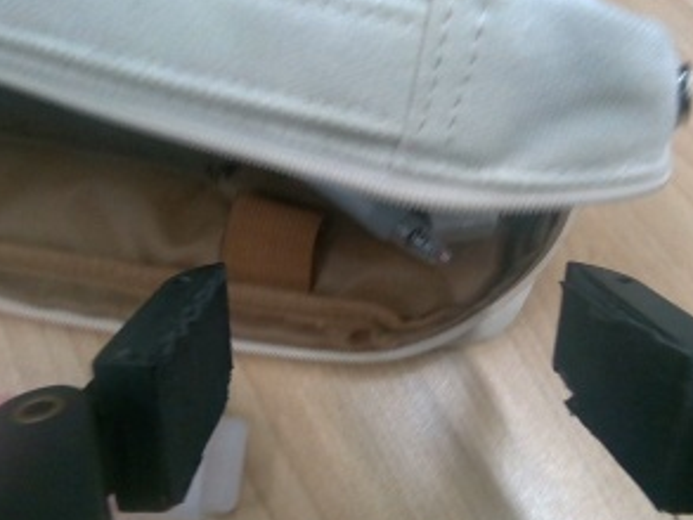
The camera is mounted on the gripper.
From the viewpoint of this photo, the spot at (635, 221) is 16 cm away.
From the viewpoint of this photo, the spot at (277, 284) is 14 cm away.
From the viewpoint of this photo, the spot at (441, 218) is 14 cm away.
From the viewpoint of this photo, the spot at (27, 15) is 9 cm away.
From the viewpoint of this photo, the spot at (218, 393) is 9 cm away.
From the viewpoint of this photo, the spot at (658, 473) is 7 cm away.
